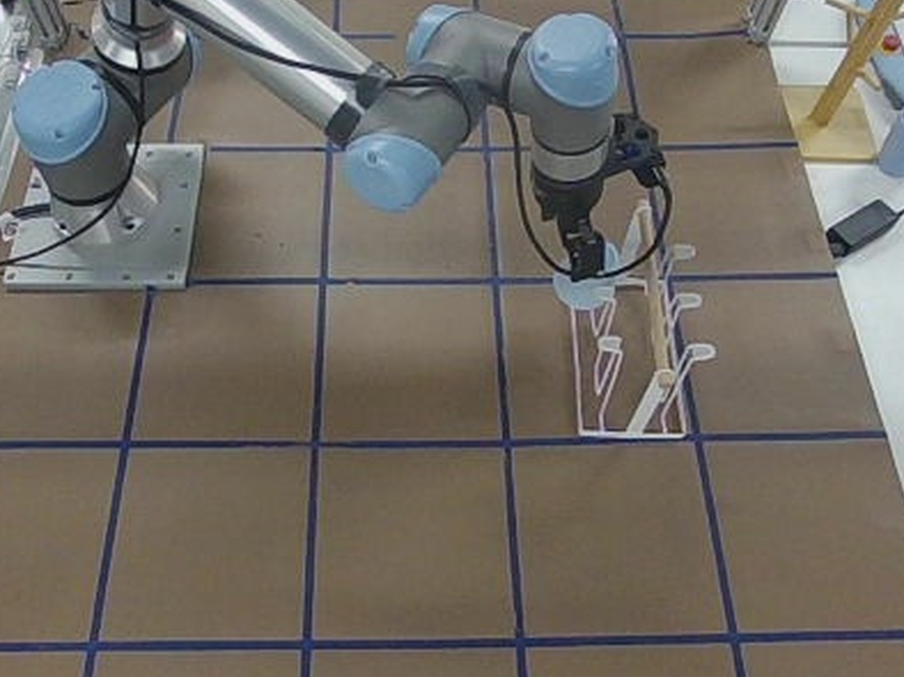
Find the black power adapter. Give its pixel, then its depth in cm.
(859, 228), 127.9 cm
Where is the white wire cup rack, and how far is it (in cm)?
(629, 361), 110.7 cm
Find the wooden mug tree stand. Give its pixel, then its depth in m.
(838, 120), 1.397 m
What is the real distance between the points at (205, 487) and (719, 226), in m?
0.796
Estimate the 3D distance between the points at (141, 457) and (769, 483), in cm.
77.2
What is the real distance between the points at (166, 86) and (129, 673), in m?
0.719
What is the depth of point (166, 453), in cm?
105.4
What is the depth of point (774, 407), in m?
1.078
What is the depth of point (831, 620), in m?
0.950
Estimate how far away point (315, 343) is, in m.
1.126
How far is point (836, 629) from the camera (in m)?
0.944
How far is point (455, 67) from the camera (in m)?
0.741
